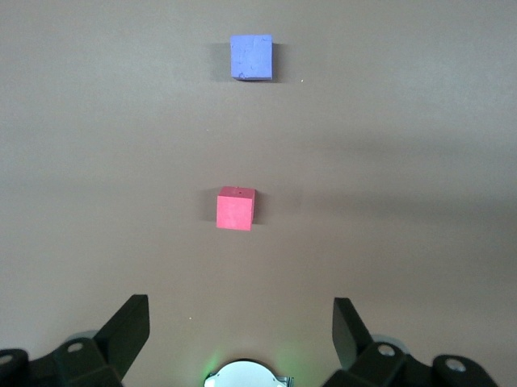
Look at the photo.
(1) I need to line up with the pinkish-red cube at pixel column 236, row 201. How far sideways (cm)?
Solution: left 3.2 centimetres
(2) Report the depth value at the pinkish-red cube at pixel column 236, row 201. (in cm)
Solution: 53.0 centimetres
(3) Are the gripper fingertips closer than 24 centimetres to the purple-blue cube at pixel column 252, row 50? Return a boolean.
Solution: false
